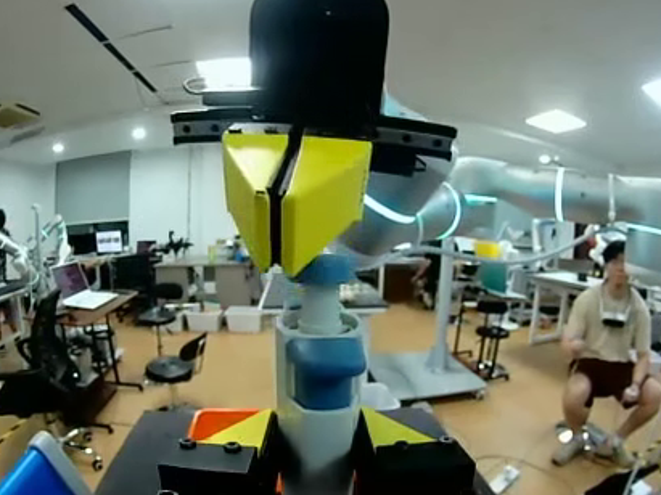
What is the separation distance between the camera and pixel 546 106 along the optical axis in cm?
304.4

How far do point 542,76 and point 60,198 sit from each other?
717.9 centimetres

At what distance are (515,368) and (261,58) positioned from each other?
3261mm

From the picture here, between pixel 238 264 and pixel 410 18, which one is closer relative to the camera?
pixel 410 18

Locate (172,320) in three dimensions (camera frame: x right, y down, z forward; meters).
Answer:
(-1.207, 0.544, 2.376)

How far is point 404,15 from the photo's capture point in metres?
1.901

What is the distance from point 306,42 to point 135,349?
11.374ft

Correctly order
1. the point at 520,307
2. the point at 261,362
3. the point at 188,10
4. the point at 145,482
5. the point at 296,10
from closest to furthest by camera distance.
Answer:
1. the point at 296,10
2. the point at 145,482
3. the point at 188,10
4. the point at 261,362
5. the point at 520,307

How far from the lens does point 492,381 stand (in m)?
2.434

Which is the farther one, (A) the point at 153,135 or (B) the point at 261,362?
(A) the point at 153,135

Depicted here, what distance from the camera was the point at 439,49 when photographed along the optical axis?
7.627 ft

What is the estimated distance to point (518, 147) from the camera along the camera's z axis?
4640 millimetres

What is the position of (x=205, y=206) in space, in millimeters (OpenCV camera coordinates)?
(-1950, -672, 5081)

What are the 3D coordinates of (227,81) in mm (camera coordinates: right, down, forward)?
(-961, -1633, 2917)

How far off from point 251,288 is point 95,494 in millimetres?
3573

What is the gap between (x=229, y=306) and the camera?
380.0 centimetres

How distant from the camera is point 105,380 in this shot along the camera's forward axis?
211.0cm

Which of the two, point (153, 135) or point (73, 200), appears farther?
point (73, 200)

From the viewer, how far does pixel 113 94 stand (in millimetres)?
2764

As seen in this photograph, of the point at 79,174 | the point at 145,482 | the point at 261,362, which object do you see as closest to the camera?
the point at 145,482

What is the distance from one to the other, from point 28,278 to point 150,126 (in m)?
2.672

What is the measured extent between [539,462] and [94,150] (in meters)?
6.521

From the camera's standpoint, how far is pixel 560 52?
1871 millimetres
